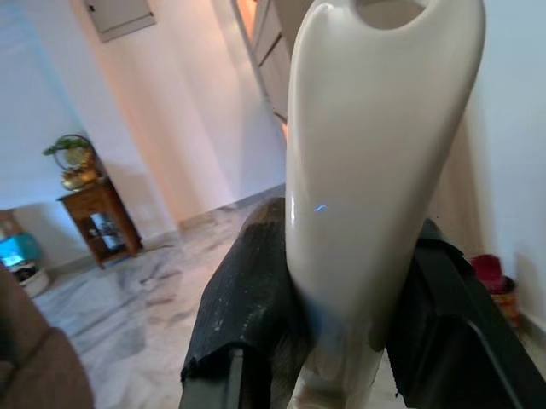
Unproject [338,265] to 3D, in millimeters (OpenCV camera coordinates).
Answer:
(11, 11, 58)

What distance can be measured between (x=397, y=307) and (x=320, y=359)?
19 mm

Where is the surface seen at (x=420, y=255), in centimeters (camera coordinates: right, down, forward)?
(2.7, 1.0, 6.3)

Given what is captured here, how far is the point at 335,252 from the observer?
0.057 meters

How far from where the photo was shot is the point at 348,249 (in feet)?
0.186

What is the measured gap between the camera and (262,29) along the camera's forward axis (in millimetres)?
1068

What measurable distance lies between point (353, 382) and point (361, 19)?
7.4cm

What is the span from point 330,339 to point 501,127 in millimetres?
982

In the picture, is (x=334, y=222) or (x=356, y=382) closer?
(x=334, y=222)

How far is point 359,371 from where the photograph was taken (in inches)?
2.96

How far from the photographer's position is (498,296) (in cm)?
95.2

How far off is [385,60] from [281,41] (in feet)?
3.050

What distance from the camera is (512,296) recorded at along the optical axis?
3.136 ft

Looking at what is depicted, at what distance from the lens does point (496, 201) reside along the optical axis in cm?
95.2

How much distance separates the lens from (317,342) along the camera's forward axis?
0.068 meters

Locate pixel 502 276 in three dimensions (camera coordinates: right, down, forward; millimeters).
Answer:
(639, 212, 961)

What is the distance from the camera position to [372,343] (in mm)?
69

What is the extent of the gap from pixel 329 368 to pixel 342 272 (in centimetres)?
2.8

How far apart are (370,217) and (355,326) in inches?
0.89
